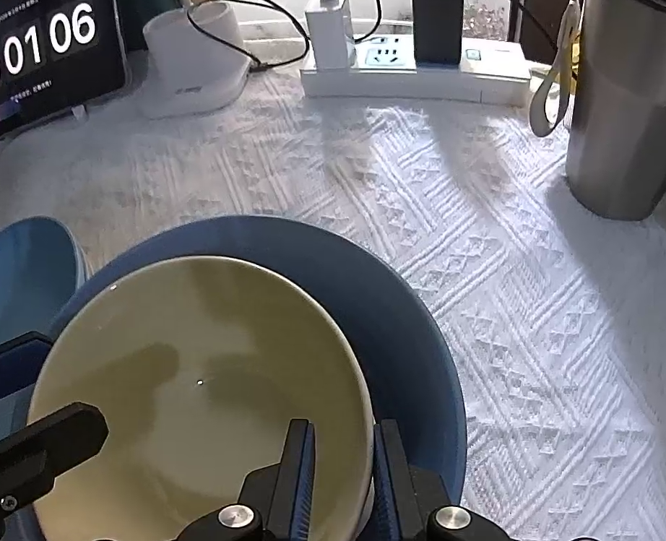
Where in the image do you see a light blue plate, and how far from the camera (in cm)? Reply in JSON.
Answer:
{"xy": [1, 277], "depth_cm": 27.1}

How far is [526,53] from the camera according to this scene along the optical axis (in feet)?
1.389

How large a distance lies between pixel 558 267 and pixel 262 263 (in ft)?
0.557

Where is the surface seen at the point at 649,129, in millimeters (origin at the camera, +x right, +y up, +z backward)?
(169, 81, -186)

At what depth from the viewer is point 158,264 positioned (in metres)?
0.145

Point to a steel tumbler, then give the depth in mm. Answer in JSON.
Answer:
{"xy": [644, 89], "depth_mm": 171}

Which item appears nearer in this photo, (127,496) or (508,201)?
(127,496)

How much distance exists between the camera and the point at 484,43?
1.124ft

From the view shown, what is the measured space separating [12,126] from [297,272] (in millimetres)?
454

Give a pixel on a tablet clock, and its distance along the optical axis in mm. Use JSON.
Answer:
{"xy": [37, 53], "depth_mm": 363}

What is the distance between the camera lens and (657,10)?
5.31 inches

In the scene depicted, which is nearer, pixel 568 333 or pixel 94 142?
pixel 568 333

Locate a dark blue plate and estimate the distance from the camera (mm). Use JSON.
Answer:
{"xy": [406, 320], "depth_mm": 144}

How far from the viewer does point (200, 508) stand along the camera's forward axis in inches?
5.54

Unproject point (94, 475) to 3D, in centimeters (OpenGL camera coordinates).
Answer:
(-8.8, -7.3, -13.3)

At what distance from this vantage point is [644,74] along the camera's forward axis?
0.542 ft

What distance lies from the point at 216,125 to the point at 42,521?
0.319 meters

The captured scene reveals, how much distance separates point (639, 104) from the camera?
18.0cm

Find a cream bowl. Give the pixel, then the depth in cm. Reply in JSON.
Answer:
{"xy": [204, 392], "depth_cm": 15.8}

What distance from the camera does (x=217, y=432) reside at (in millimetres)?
153

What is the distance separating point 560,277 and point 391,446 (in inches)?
7.10
